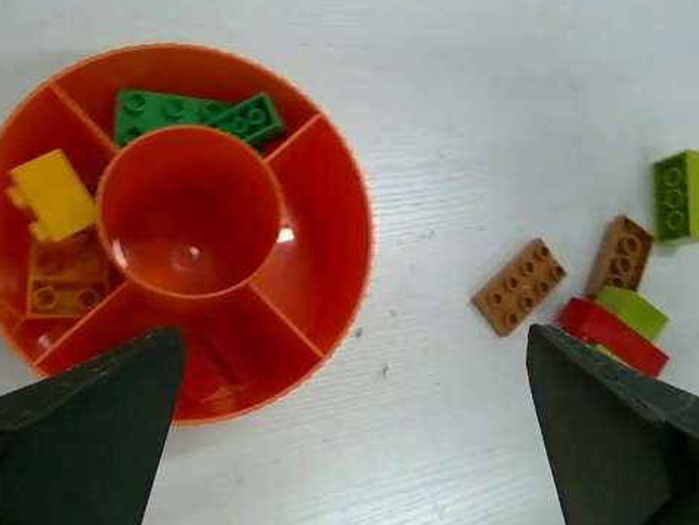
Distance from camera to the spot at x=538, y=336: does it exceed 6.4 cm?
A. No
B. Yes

B

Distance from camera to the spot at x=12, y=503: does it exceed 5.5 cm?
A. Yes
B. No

A

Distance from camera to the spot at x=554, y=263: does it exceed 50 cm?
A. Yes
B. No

B

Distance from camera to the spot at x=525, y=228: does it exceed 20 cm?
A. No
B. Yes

B

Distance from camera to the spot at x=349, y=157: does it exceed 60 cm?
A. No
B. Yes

A

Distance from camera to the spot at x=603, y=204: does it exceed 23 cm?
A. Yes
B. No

A

